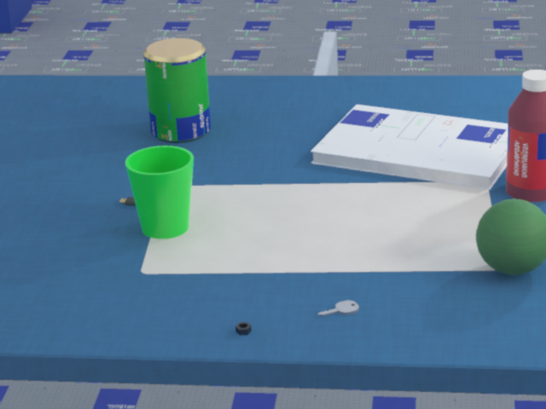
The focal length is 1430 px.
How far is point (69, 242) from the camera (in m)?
1.510
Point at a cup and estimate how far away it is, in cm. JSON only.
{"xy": [161, 189], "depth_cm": 147.1}
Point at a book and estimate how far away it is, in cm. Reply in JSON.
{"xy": [416, 146], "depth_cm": 164.7}
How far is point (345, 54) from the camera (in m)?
4.372
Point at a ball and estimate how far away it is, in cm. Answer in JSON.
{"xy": [512, 237], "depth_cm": 136.0}
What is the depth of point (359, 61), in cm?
430.9
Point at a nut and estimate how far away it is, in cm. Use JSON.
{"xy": [243, 328], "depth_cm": 132.6}
